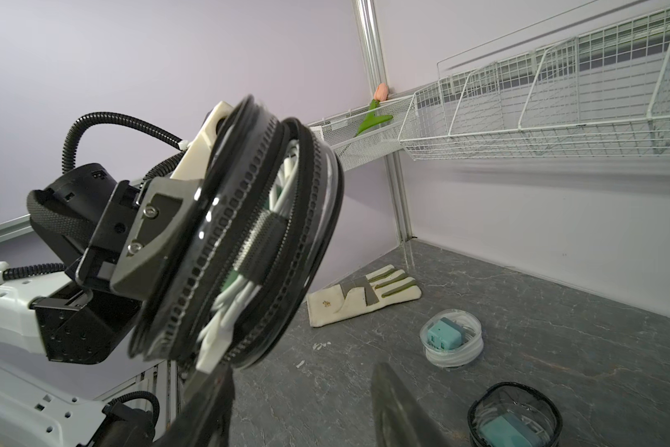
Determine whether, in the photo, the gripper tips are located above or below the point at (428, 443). Above
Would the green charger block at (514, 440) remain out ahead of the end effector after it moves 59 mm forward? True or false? True
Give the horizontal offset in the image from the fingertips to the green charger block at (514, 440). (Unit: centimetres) Right: 23.6 cm
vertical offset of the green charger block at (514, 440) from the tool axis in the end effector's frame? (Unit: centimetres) Down: 25.2 cm
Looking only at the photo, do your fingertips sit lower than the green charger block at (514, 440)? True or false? False
